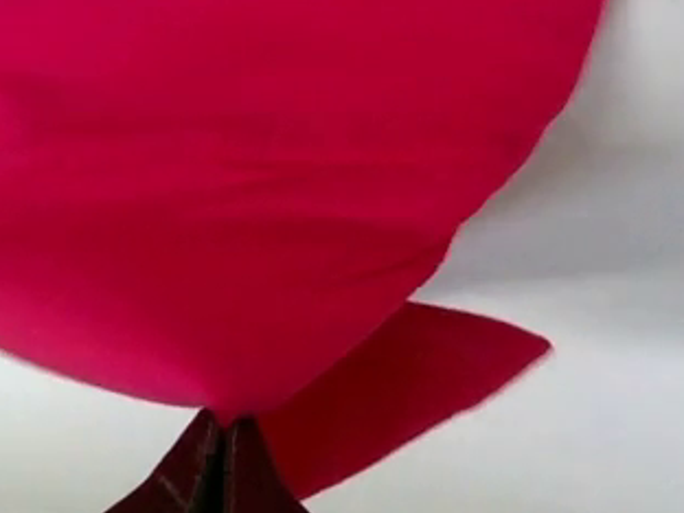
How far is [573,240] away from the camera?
0.22 metres

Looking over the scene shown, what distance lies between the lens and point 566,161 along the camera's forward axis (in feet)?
0.69

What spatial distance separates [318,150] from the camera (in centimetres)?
21.0

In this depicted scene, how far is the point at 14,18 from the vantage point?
207 mm

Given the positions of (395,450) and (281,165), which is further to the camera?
(395,450)

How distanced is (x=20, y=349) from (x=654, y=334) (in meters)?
0.19

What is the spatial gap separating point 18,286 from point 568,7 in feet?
0.56

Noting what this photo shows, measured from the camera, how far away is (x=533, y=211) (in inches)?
8.57

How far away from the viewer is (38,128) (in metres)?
0.22

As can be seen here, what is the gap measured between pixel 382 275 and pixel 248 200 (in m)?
0.04

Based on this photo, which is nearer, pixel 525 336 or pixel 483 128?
pixel 483 128

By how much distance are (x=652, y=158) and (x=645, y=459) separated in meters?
0.09

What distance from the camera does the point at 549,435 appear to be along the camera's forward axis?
0.25 m

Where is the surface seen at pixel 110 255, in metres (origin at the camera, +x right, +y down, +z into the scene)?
(-0.066, 0.000, 0.240)

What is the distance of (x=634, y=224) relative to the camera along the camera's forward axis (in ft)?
0.70

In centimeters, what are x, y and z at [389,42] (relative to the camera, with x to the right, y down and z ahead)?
(1.0, -4.6, 19.2)

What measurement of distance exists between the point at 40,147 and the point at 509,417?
0.15m

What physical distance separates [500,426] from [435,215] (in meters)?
0.07

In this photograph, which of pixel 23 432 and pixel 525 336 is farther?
pixel 23 432

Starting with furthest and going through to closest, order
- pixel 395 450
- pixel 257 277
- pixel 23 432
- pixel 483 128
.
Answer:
pixel 23 432 > pixel 395 450 > pixel 257 277 > pixel 483 128

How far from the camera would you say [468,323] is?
23.9 centimetres

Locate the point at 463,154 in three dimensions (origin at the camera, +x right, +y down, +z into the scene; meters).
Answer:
(0.028, -0.024, 0.208)

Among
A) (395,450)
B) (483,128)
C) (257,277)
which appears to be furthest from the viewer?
(395,450)
